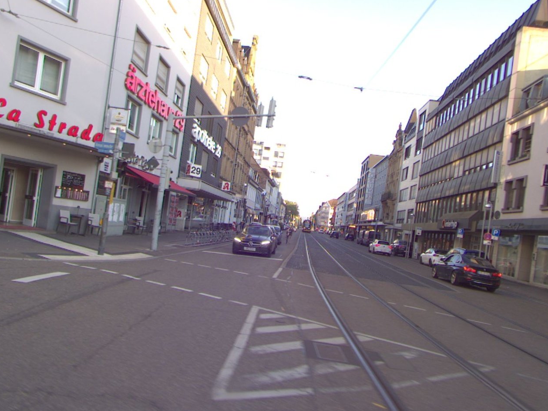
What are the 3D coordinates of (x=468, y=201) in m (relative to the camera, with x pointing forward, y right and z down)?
(39.14, 17.56, -0.31)

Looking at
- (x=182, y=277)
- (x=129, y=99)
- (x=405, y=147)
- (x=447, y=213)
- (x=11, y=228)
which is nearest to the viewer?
(x=182, y=277)

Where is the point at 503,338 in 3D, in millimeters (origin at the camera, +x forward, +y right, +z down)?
(7729, 4149, 2320)

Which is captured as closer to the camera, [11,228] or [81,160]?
[11,228]

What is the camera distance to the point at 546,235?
25958 millimetres

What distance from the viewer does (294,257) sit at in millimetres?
19812

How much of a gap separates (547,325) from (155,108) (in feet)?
66.5

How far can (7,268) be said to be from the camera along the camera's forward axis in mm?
7892

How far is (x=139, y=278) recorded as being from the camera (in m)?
8.73

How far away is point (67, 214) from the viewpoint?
1647cm

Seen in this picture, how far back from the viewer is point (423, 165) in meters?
55.1

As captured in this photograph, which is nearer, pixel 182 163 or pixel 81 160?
pixel 81 160

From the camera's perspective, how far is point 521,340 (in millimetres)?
7840

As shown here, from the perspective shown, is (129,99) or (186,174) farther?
(186,174)

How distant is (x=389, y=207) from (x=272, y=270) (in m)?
64.3

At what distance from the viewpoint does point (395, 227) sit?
66.8 metres

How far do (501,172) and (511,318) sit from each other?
25516 mm

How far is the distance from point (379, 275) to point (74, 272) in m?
11.9

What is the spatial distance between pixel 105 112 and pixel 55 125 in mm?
2526

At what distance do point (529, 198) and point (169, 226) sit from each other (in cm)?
2360

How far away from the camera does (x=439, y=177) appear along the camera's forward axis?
48030mm

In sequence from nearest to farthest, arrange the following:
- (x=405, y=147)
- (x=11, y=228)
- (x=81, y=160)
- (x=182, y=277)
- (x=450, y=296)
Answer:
(x=182, y=277) < (x=450, y=296) < (x=11, y=228) < (x=81, y=160) < (x=405, y=147)

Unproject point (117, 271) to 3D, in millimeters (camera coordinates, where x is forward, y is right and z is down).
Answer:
(9418, -3464, 1397)
